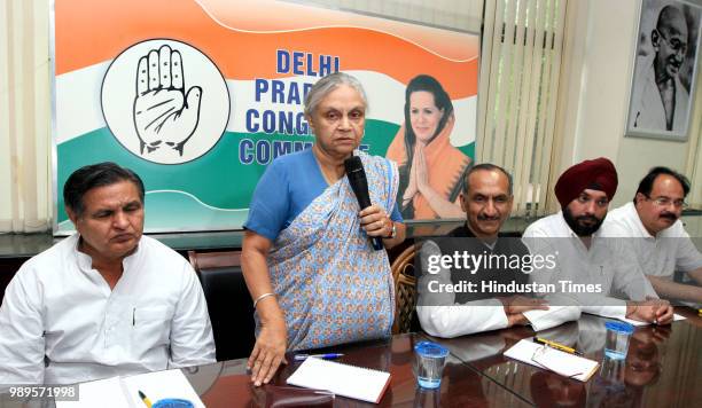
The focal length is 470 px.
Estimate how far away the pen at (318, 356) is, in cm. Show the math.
Edges: (293, 358), (343, 355)
Physical size across the view: about 13.1 cm
Apparent size = sqrt((343 - 293)^2 + (358 - 355)^2) = 50 px
Distance from the camera = focal length * physical size / apparent size = 470 * 13.1 / 50 = 123.1 cm
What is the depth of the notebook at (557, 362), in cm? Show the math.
Edges: (511, 346), (594, 373)
Physical size across the view: about 24.2 cm
Apparent size = sqrt((594 - 511)^2 + (373 - 346)^2) = 87 px
Distance from the camera = focal length * physical size / apparent size = 470 * 24.2 / 87 = 130.7 cm
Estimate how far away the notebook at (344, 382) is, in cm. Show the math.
Edges: (295, 369), (385, 390)
Physical size across the view: about 22.0 cm
Apparent size = sqrt((385 - 295)^2 + (390 - 369)^2) = 92 px
Distance from the camera = focal length * physical size / apparent size = 470 * 22.0 / 92 = 112.4 cm
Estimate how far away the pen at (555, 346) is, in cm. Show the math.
Edges: (533, 338), (578, 353)
Physical size across the view: about 13.8 cm
Apparent size = sqrt((578 - 533)^2 + (353 - 338)^2) = 47 px
Distance from the camera = focal length * physical size / apparent size = 470 * 13.8 / 47 = 138.0 cm
